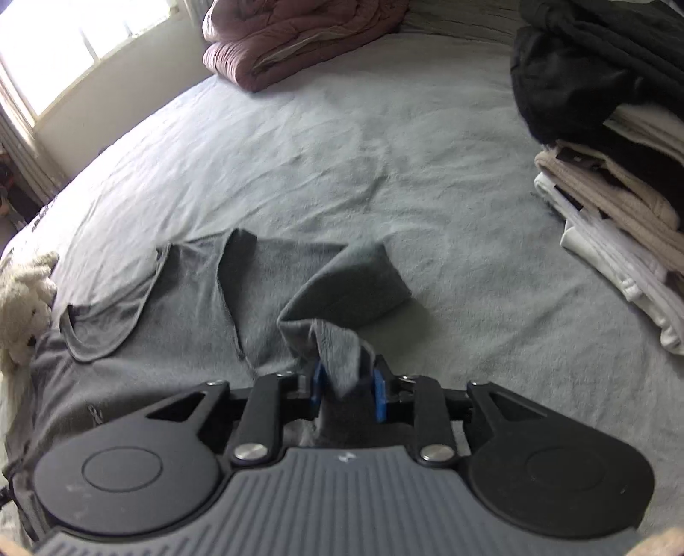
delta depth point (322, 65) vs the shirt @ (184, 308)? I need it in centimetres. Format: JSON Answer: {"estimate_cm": 34.3}
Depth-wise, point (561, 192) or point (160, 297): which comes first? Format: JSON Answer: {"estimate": "point (561, 192)"}
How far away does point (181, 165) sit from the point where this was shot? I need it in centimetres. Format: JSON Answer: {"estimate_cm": 48.8}
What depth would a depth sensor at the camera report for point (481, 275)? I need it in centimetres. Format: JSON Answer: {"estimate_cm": 20.7}
